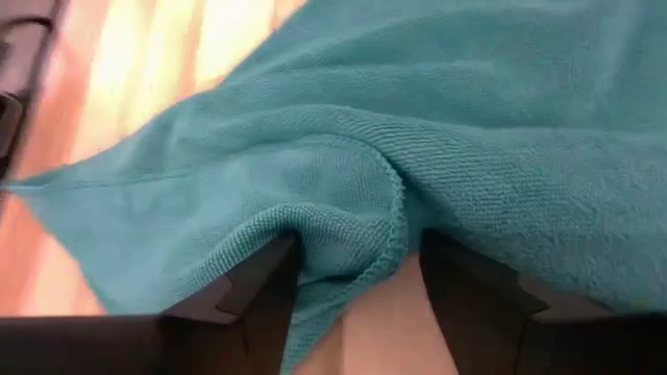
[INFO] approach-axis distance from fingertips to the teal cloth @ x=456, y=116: 2 centimeters
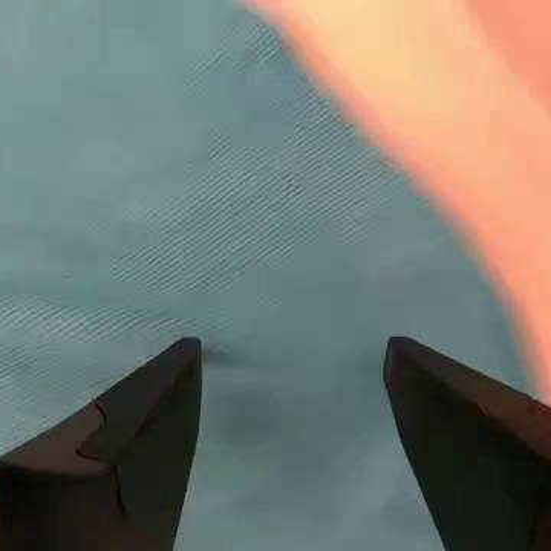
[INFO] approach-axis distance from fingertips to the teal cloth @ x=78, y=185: 4 centimeters
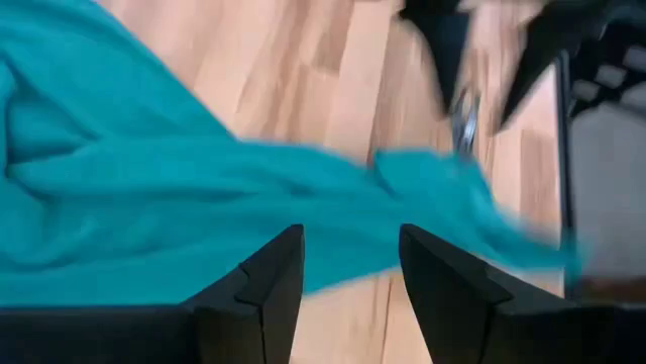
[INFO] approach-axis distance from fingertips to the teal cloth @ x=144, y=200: 15 centimeters
